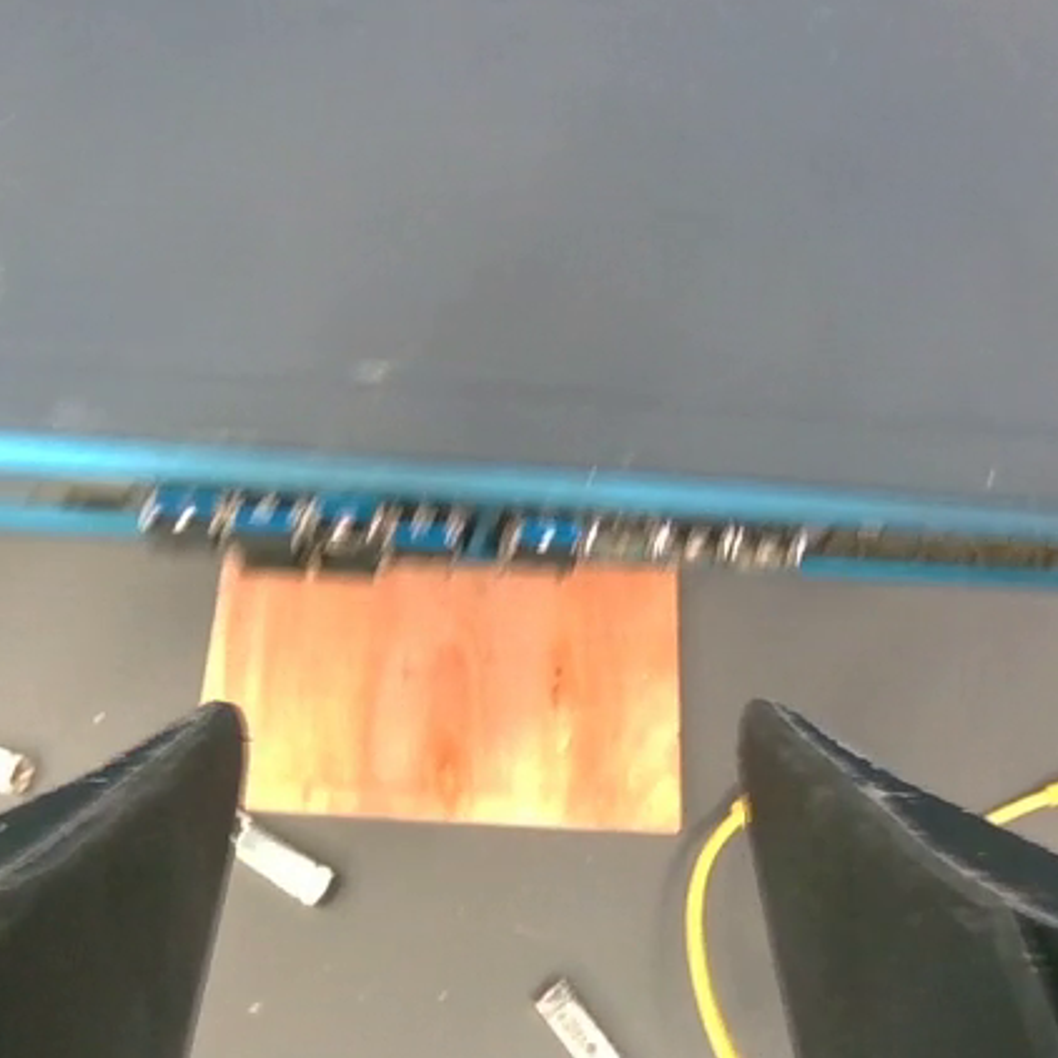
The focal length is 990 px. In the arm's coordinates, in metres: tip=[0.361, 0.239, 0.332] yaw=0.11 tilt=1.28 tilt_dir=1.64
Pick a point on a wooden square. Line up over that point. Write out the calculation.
Wooden square: at (412, 693)
Going straight down, the gripper lands at: (421, 911)
Gap right in the picture ≈ -0.008 m
Gap up in the picture ≈ 0.097 m
Picture right, in the arm's axes = (cos(yaw), sin(yaw)) = (cos(0.11), sin(0.11)) = (0.994, 0.110)
Picture up, in the arm's axes = (-sin(yaw), cos(yaw)) = (-0.110, 0.994)
Move = gap right × picture right + gap up × picture up = -0.008 × (0.994, 0.110) + 0.097 × (-0.110, 0.994) = (-0.019, 0.096) m
Goal = tip + move = (0.361, 0.239) + (-0.019, 0.096) = (0.342, 0.335) m
Length of the move = √((-0.019)² + 0.096²) = 0.098 m
Lined up before moving (within 0.02 m)? 0.098 ≥ 0.02, so no
